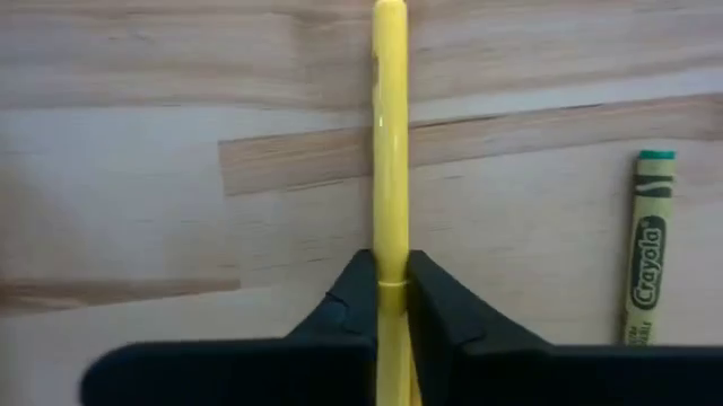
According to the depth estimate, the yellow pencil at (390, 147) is 10 centimeters from the camera.
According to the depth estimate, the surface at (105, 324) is 10 centimeters from the camera.
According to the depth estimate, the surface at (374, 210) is 10 centimeters from the camera.
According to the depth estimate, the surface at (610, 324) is 11 centimeters from the camera.
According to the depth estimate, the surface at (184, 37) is 10 centimeters from the camera.
